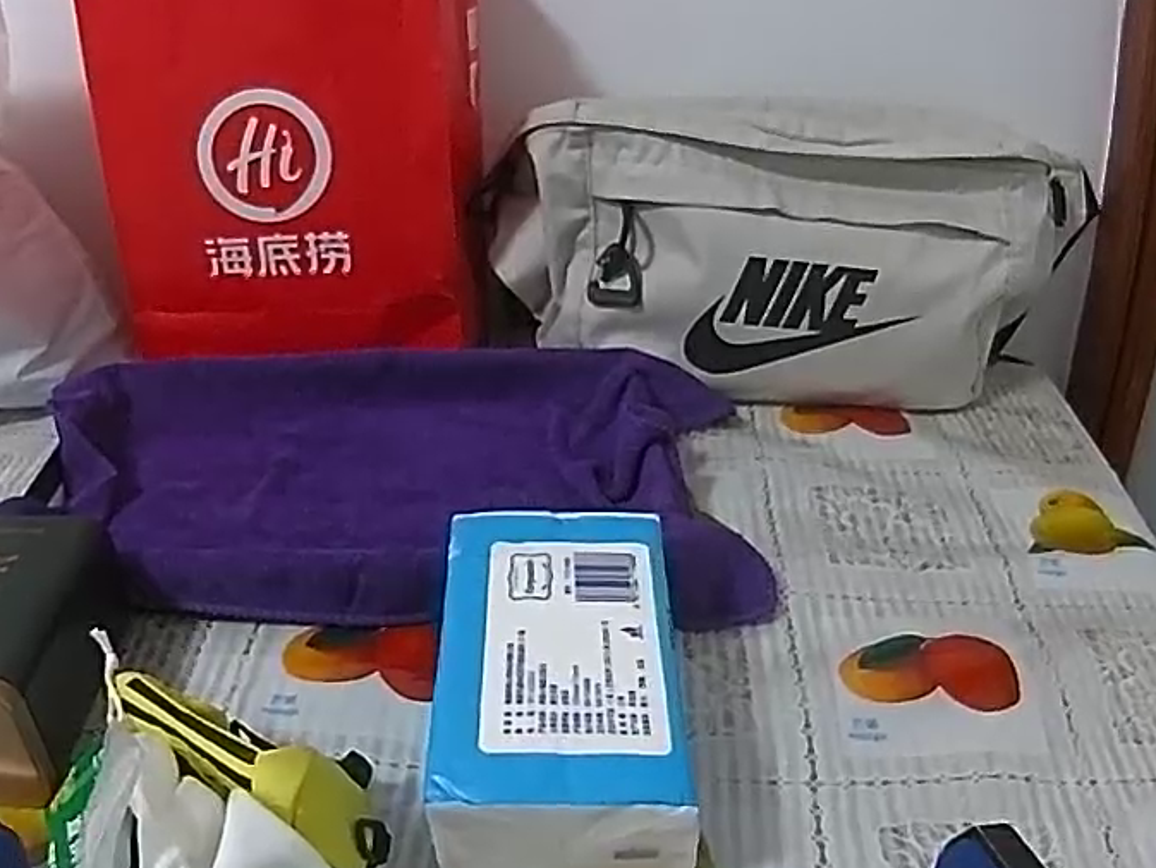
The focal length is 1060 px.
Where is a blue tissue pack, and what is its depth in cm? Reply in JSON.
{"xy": [560, 784], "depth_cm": 33.1}
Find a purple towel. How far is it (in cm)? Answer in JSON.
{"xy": [284, 490], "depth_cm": 57.6}
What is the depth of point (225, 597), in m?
0.48
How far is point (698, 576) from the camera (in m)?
0.47
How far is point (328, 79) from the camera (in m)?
0.57
